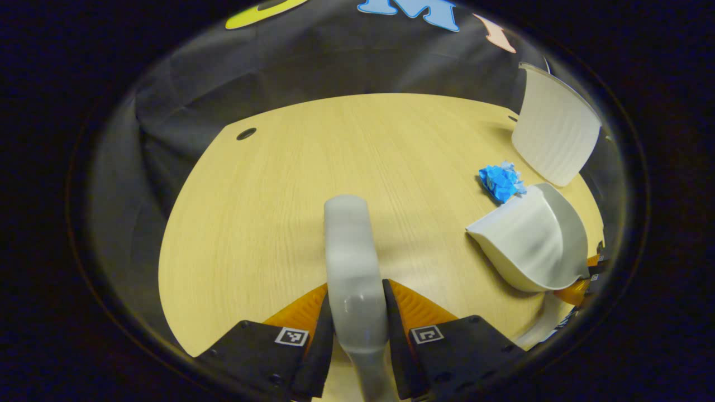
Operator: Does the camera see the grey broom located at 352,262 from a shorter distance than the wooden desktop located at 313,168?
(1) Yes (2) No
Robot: (1)
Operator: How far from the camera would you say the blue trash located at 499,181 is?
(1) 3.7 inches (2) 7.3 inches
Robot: (2)
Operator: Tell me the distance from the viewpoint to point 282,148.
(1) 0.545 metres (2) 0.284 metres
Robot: (2)
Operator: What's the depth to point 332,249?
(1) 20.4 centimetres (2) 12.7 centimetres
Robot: (2)
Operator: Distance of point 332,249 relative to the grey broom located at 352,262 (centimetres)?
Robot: 1.9 centimetres
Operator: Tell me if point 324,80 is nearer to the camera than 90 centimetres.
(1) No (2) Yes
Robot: (2)
